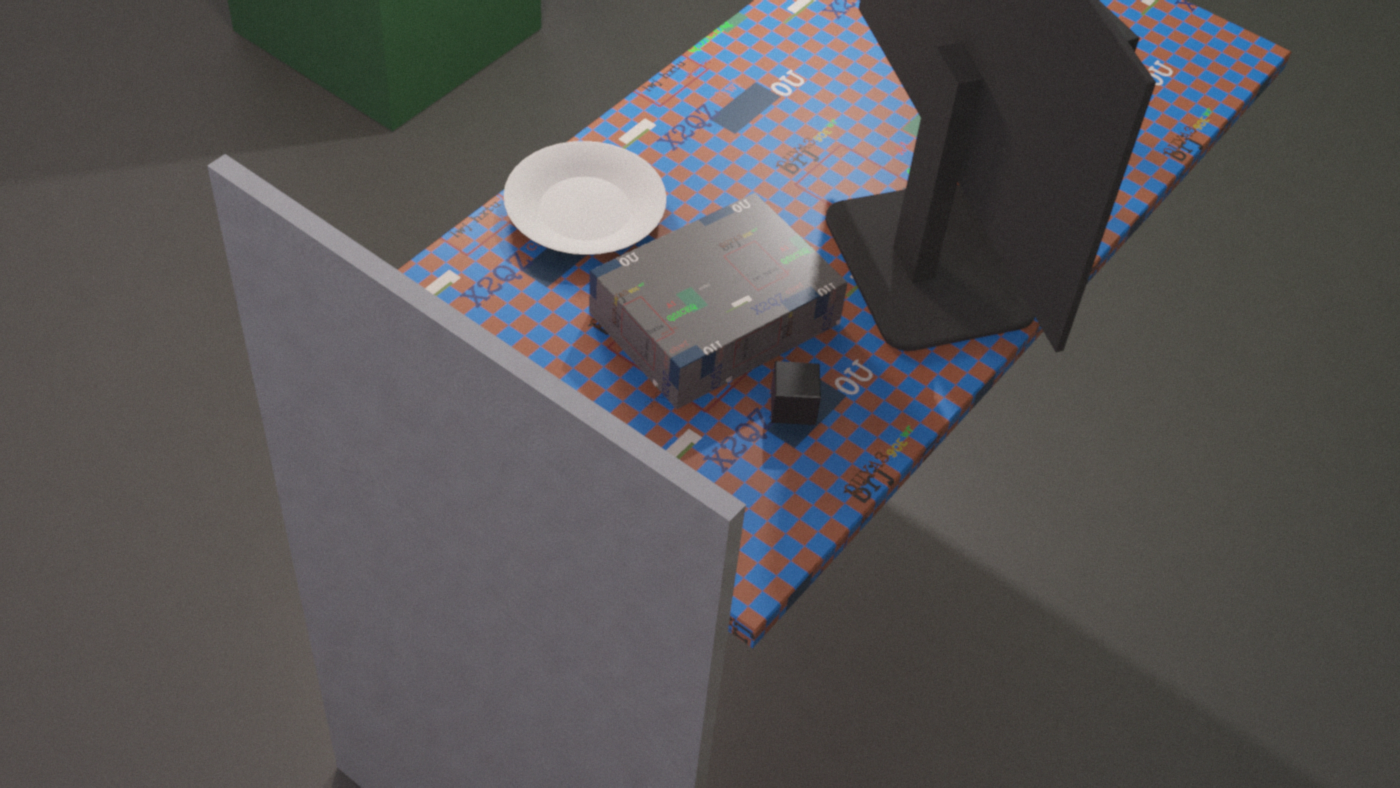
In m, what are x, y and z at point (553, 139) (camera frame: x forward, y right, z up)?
(3.139, -0.271, 0.470)

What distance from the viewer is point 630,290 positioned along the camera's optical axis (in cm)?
168.0

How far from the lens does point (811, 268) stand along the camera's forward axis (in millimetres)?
1716

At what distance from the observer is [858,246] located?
1815 mm

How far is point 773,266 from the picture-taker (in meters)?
1.714

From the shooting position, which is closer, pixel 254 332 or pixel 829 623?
pixel 254 332

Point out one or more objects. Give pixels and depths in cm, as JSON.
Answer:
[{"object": "box", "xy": [716, 299], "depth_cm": 168.0}, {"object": "plate", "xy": [585, 197], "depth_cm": 184.5}]

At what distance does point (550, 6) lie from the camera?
3.387 meters

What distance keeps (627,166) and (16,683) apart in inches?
47.03

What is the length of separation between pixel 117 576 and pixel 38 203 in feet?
2.681

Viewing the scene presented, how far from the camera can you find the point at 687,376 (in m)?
1.638

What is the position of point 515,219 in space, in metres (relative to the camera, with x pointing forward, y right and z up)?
(1.793, -0.195, 0.184)

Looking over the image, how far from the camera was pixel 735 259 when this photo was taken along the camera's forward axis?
171.7 centimetres

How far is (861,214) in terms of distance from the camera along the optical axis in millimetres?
1847

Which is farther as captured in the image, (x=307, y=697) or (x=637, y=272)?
(x=307, y=697)

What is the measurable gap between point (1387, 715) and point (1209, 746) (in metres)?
0.280

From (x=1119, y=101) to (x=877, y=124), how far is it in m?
0.623
